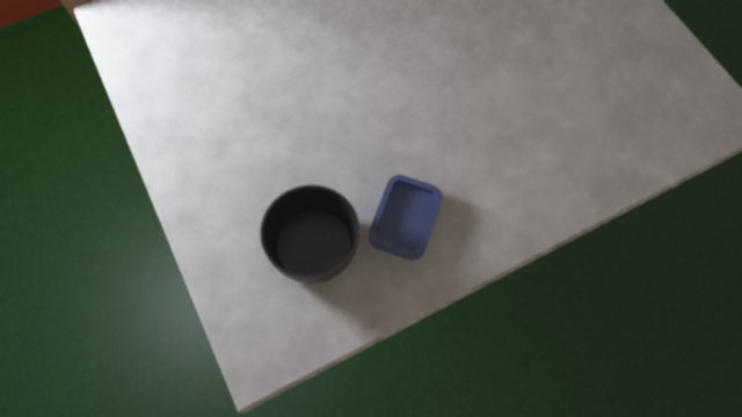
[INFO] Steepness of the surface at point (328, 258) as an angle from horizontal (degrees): 0 deg
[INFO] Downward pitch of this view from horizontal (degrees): 68 deg
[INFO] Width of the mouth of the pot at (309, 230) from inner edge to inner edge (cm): 12.6 centimetres
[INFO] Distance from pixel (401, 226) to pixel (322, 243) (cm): 11.7 centimetres
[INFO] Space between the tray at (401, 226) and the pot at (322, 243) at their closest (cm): 1.8 centimetres
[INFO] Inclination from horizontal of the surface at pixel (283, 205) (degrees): 84 deg
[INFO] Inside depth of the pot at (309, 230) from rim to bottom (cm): 6.3 centimetres
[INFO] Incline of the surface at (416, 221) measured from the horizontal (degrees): 0 deg
